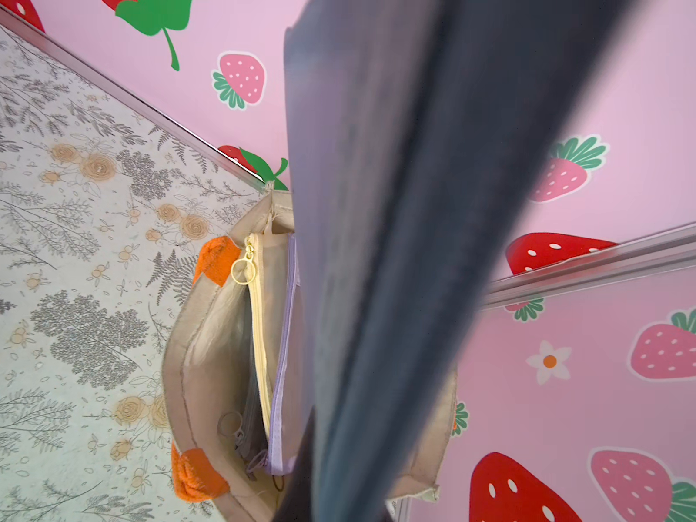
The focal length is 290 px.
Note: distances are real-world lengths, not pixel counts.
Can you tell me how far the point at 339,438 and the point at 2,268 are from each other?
473 mm

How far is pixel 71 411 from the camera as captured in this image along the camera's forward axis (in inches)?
12.51

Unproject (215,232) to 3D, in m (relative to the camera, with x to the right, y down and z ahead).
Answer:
(-0.215, -0.044, 0.459)

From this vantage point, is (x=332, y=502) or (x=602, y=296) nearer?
(x=332, y=502)

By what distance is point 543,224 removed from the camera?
1.454 feet

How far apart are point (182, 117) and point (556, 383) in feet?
2.271

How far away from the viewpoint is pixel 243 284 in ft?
0.935

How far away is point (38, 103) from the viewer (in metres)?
0.379

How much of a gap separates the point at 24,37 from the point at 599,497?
929 mm

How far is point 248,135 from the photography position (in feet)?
1.543

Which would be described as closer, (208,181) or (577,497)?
(577,497)

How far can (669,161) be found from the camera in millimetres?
333

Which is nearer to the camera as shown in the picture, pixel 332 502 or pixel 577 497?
pixel 332 502

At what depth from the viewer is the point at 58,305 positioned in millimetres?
335

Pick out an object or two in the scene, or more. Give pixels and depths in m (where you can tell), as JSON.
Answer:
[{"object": "purple-edged pouch", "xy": [283, 343]}, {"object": "yellow-zipped pouch", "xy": [258, 325], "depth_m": 0.285}, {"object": "dark blue-grey mesh pencil pouch", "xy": [392, 271]}]

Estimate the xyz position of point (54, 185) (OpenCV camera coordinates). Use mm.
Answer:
(-394, -94, 364)

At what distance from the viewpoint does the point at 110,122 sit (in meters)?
0.420
